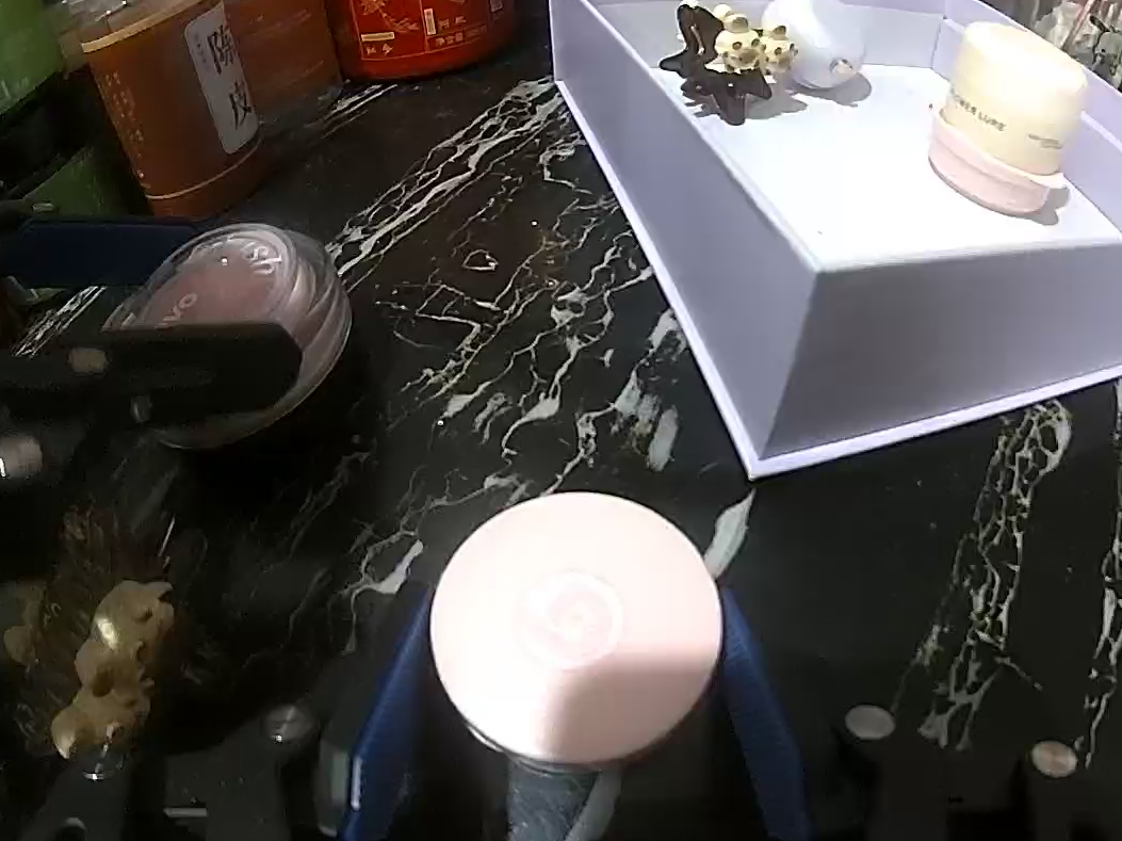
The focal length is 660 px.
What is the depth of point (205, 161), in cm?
21.3
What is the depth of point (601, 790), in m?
0.108
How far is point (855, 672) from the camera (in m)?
0.118
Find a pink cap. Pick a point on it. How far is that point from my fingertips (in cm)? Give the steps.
Where the fingertips would meet: pixel (578, 604), depth ~ 12.9 cm
Pink cap: pixel (578, 612), depth ~ 10.7 cm
Ahead = object depth - fingertip depth = 10.7 - 12.9 = -2.2 cm
Right of the fingertips ~ 0.0 cm
Down from the fingertips ~ -0.5 cm
Total distance = sqrt(ahead**2 + right**2 + down**2) = sqrt((-2.2)**2 + 0.0**2 + (-0.5)**2) = 2.3 cm
